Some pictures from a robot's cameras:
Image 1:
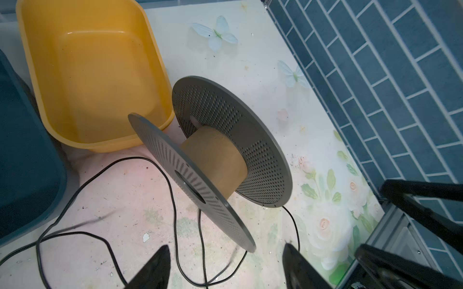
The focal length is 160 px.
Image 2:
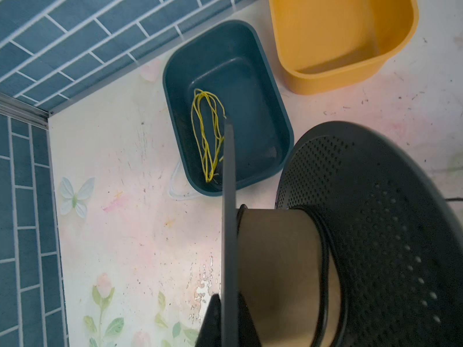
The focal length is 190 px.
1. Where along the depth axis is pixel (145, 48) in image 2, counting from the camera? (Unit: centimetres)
45.9cm
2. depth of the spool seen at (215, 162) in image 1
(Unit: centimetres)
17.5cm
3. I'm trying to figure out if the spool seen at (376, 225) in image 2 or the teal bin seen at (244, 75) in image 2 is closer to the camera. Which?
the spool
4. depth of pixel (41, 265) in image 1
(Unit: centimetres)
21.5cm
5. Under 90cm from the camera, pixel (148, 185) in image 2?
yes
